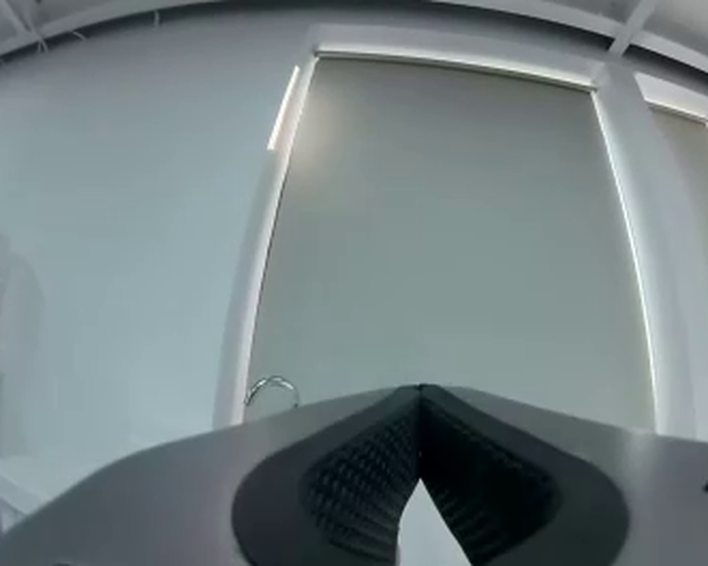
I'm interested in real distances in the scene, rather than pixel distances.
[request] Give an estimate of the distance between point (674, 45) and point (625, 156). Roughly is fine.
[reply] 91 cm.
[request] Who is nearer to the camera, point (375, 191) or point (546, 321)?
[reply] Point (546, 321).
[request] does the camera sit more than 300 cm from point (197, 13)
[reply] Nope.
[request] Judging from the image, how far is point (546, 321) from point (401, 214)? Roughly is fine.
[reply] 69 cm.
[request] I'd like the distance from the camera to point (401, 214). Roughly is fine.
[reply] 122 cm.
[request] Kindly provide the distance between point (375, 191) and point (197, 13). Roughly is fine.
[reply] 161 cm.
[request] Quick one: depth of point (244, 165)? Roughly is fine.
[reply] 113 cm.
